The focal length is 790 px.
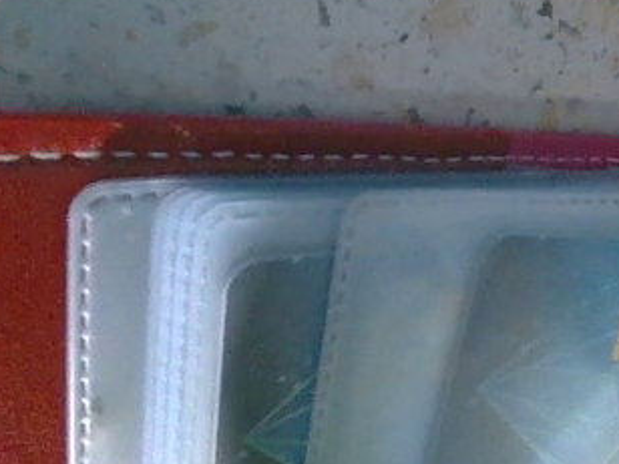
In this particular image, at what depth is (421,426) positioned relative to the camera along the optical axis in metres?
0.08

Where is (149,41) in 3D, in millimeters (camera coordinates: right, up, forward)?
(-13, 16, 69)

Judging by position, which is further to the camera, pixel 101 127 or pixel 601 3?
pixel 601 3

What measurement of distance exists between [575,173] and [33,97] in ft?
0.19

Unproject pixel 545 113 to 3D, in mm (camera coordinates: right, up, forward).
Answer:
(28, 14, 92)

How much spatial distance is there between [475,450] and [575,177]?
0.03 m

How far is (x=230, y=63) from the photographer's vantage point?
0.07 meters

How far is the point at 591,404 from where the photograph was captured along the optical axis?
0.10 metres

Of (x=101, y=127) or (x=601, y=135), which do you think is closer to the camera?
(x=101, y=127)

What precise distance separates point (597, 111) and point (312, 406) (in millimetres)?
51

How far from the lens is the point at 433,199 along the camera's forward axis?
2.97 inches

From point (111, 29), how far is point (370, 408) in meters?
0.04

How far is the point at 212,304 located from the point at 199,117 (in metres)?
0.02

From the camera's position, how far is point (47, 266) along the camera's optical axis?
6.8 centimetres

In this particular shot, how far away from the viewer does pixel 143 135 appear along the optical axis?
6.9 centimetres

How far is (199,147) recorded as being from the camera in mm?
71

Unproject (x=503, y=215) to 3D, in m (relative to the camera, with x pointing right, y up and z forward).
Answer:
(0.020, 0.002, 0.080)

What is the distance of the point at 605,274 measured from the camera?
8.9cm

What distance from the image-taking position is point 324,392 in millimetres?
76

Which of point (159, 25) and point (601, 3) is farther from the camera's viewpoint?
point (601, 3)
